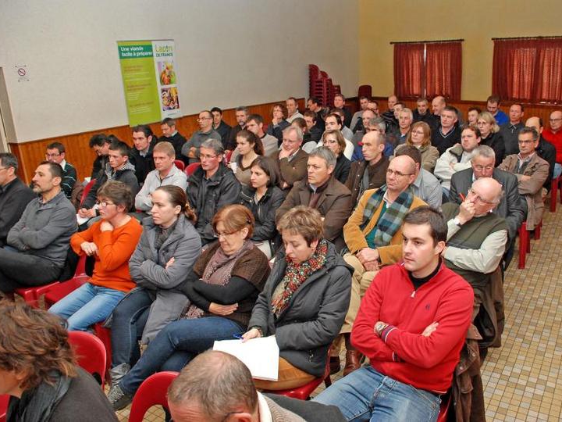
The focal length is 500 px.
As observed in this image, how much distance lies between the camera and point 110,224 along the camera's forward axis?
136 inches

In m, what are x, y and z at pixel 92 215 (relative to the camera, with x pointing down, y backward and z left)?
(0.04, -4.77, 1.81)

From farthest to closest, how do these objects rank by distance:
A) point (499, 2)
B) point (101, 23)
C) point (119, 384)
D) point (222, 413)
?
1. point (499, 2)
2. point (101, 23)
3. point (119, 384)
4. point (222, 413)

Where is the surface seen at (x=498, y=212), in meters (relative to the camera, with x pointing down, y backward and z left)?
(0.02, -3.94, -1.73)

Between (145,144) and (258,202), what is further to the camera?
(145,144)

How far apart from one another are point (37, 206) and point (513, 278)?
414 centimetres

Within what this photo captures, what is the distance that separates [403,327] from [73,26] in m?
7.11

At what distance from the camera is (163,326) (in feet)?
9.73

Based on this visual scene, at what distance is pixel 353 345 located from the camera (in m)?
2.30

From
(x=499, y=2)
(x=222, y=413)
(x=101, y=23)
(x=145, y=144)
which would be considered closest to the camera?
(x=222, y=413)

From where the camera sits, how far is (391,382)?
2.16 m

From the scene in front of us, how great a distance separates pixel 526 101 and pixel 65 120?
8.94 m

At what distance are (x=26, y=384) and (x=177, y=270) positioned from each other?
4.86 ft

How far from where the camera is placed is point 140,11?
8.26 meters

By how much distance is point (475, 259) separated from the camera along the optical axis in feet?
9.26

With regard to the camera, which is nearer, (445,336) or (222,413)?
(222,413)

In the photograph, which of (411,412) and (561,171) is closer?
(411,412)

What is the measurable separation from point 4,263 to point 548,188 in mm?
5821

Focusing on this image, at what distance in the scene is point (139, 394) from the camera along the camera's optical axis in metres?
1.99

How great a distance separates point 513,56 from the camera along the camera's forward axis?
10372 millimetres

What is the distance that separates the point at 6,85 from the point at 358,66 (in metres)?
8.90

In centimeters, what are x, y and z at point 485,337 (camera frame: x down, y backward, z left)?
(74, -288, -119)

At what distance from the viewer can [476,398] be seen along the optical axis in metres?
2.36
